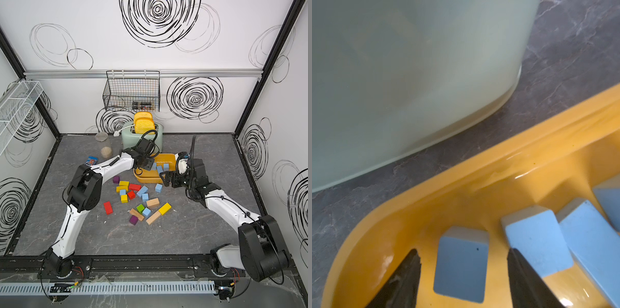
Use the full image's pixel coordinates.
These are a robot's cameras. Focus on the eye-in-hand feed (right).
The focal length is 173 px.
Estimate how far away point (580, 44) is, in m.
0.142
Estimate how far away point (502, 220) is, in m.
0.115
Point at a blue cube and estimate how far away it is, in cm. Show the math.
Position in the image: (461, 267)
Edge pixels: (437, 261), (486, 267)
Apparent span = sqrt((486 - 437)^2 + (267 - 261)^2) = 49 px
Actual span ≈ 2.9 cm
Distance from the camera = focal length * actual span / apparent span = 173 * 2.9 / 49 = 10.2 cm
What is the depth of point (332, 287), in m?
0.074
